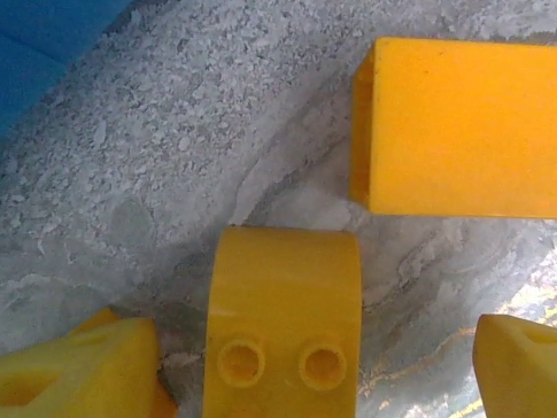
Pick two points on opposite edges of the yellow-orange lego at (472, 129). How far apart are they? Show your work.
Actual size ≈ 3.1 cm
Edge pixels: (469, 214), (476, 42)
Size in pixels = √((476 - 469)² + (214 - 42)²) = 172 px
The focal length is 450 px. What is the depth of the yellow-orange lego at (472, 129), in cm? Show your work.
Depth = focal length · actual size / size in pixels = 450 · 3.1 / 172 = 8.1 cm
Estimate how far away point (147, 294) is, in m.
0.110
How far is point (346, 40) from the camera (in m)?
0.111
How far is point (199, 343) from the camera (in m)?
0.111
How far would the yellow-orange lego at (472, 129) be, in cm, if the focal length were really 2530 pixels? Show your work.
Depth = focal length · actual size / size in pixels = 2530 · 3.1 / 172 = 45.6 cm
